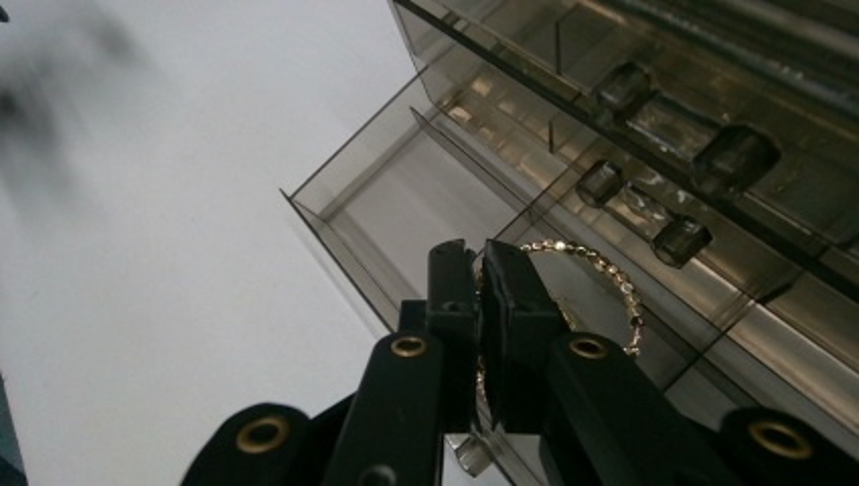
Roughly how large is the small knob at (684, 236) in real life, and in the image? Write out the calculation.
Real size ≈ 1.2 cm
Endpoints: (661, 260), (699, 223)
Size in the image = √((699 - 661)² + (260 - 223)²) = 53 px
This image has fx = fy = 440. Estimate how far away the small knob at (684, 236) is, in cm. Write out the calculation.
Depth = focal length × real size / size in the image = 440 × 1.2 / 53 = 10.0 cm
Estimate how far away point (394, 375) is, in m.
0.061
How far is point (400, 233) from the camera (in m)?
0.192
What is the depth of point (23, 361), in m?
0.234
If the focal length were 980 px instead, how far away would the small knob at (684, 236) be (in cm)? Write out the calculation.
Depth = focal length × real size / size in the image = 980 × 1.2 / 53 = 22.2 cm
